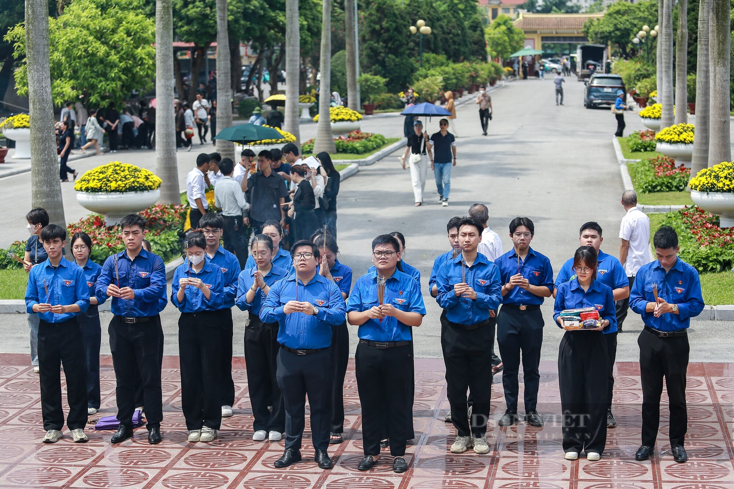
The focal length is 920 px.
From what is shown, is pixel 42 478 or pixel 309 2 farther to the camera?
pixel 309 2

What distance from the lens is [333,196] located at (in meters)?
13.3

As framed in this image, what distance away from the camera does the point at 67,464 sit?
7.37 meters

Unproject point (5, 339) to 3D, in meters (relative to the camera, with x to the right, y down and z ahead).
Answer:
(-4.37, 1.14, 11.12)

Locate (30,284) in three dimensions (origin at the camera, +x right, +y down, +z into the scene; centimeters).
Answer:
(-292, 35, 796)

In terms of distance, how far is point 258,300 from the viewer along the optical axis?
7.85 meters

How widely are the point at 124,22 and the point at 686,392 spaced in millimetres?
25950

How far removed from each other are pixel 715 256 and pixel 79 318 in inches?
342

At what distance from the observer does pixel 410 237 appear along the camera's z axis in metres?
16.0

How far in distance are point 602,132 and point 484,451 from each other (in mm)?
27042

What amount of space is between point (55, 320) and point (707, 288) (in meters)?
8.12

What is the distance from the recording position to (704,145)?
18359 mm

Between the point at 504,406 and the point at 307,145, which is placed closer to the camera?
the point at 504,406

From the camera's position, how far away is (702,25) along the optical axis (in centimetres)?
1830

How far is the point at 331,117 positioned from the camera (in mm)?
28484

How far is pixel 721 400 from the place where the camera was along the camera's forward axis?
8438mm

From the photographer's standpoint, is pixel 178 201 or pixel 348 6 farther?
pixel 348 6

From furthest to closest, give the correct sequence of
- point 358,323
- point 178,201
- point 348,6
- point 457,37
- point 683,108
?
point 457,37 → point 348,6 → point 683,108 → point 178,201 → point 358,323

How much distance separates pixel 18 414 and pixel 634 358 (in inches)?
249

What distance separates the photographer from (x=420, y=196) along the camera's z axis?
18672 mm

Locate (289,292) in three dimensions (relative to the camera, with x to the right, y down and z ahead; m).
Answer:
(-0.61, 0.38, 7.26)

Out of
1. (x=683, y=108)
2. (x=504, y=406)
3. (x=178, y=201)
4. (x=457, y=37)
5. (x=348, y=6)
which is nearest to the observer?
(x=504, y=406)

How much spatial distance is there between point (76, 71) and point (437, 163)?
16.4 meters
